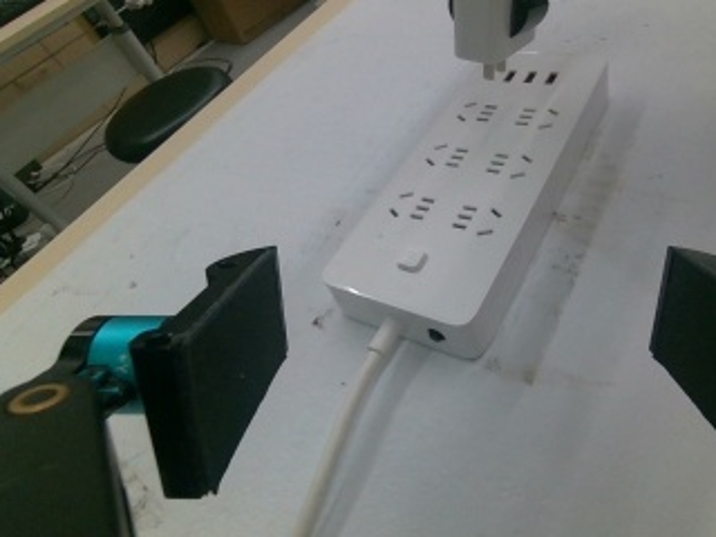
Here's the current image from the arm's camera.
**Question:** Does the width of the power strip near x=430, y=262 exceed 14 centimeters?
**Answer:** no

